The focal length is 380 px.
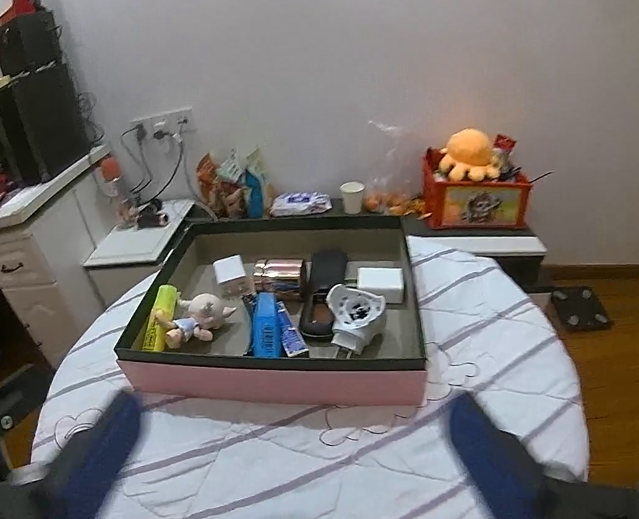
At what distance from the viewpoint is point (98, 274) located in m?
1.114

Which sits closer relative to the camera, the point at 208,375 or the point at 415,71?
the point at 208,375

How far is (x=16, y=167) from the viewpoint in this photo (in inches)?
36.56

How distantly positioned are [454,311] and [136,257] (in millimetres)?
995

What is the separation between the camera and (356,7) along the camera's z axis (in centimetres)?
97.9

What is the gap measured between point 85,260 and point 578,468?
1.348 metres

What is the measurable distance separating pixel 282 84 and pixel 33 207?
33.47 inches

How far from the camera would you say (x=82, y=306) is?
1.083 m

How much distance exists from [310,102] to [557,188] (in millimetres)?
962

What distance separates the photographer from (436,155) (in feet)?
3.768

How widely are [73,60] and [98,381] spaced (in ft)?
4.326

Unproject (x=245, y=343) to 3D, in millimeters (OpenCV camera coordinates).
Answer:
(-76, 86, 381)

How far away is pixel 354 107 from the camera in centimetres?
116.2

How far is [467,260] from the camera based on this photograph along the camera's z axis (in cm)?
47.2

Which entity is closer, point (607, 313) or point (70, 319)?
point (70, 319)

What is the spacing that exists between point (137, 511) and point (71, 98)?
1.334 metres

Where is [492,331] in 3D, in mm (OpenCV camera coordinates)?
(182, 72, 366)

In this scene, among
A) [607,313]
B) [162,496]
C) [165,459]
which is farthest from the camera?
[607,313]

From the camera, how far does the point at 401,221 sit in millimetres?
454

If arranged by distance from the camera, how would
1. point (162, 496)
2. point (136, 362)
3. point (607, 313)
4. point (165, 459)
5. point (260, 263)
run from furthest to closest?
1. point (607, 313)
2. point (260, 263)
3. point (136, 362)
4. point (165, 459)
5. point (162, 496)

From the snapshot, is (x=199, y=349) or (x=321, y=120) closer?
(x=199, y=349)

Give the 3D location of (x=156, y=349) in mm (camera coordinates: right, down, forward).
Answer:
(-161, 88, 347)

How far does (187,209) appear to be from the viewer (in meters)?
1.316
